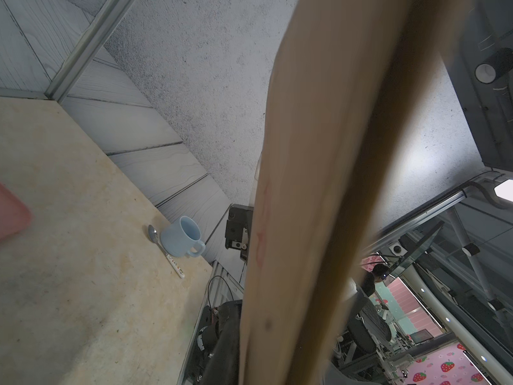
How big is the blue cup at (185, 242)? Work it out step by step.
Actual size ≈ 14.4 cm
Edge pixels: (170, 224), (197, 256)
Apparent size = √((197 - 170)² + (256 - 224)²) = 42 px
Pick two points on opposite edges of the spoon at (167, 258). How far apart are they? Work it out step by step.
Actual size ≈ 17.5 cm
Edge pixels: (148, 227), (180, 277)
Apparent size = √((180 - 148)² + (277 - 227)²) = 59 px
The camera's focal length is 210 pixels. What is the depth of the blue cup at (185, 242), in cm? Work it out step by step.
Distance = focal length × actual size / apparent size = 210 × 14.4 / 42 = 72.0 cm
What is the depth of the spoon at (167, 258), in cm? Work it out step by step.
Distance = focal length × actual size / apparent size = 210 × 17.5 / 59 = 62.3 cm
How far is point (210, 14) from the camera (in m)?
0.60
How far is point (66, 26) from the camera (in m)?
0.54
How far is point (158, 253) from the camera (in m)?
0.64
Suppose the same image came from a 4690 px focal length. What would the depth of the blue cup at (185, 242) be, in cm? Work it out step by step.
Distance = focal length × actual size / apparent size = 4690 × 14.4 / 42 = 1608.0 cm
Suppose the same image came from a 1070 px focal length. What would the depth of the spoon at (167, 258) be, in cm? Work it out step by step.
Distance = focal length × actual size / apparent size = 1070 × 17.5 / 59 = 317.4 cm
